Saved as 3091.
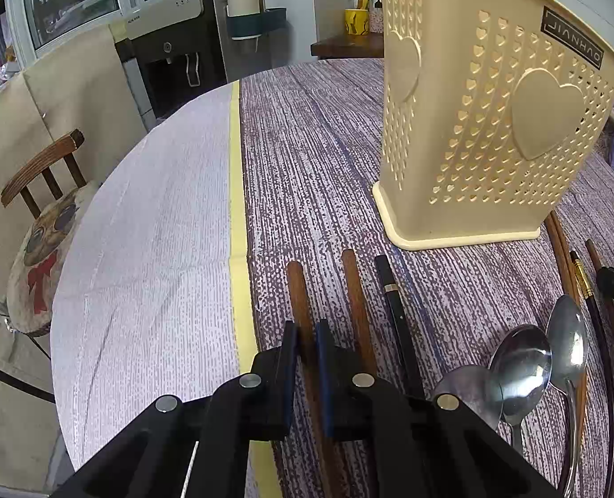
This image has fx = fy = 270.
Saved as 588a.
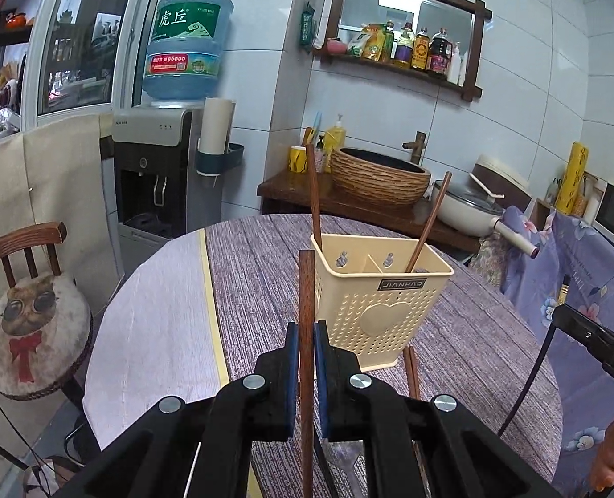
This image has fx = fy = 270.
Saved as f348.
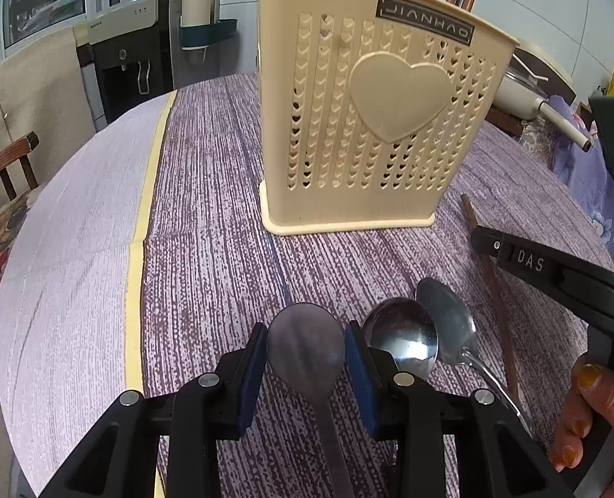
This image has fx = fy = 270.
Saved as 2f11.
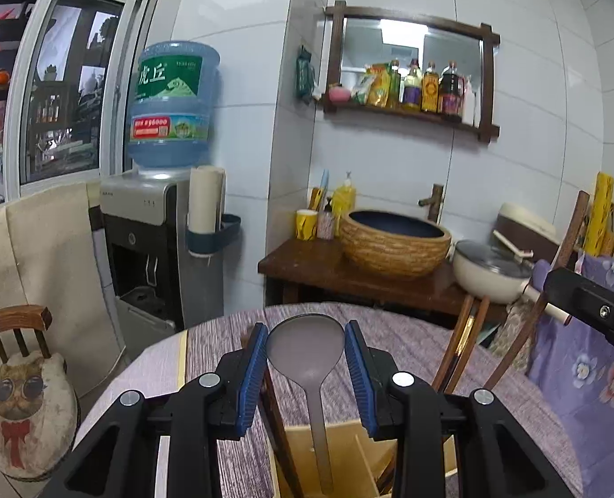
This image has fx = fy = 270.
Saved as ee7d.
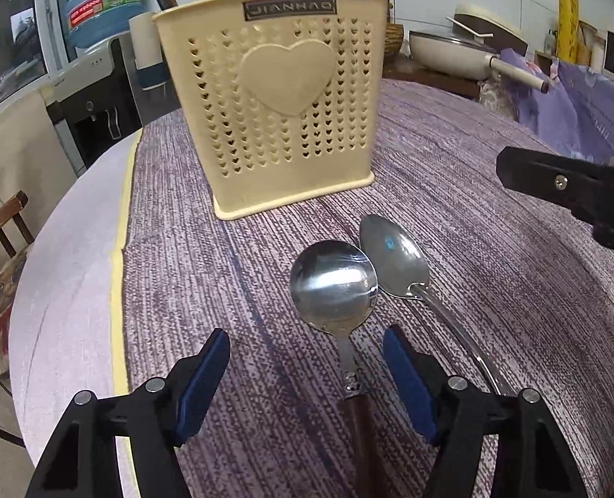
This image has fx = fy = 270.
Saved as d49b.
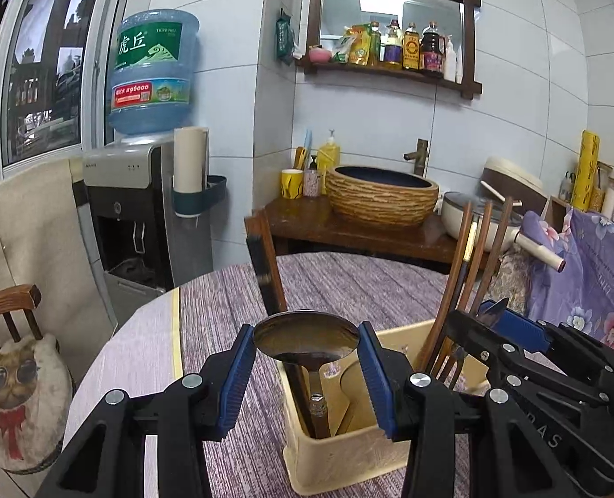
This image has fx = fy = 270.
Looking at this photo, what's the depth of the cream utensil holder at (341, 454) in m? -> 0.125 m.
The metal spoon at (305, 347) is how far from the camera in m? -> 0.108 m.
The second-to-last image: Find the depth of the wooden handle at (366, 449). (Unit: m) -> 0.092 m.
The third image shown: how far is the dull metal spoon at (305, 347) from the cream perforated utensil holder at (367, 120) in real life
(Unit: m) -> 0.111 m.
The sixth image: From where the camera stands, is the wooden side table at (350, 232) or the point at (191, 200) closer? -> The point at (191, 200).
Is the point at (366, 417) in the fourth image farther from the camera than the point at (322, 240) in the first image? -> No.
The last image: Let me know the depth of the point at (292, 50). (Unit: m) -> 0.742 m.
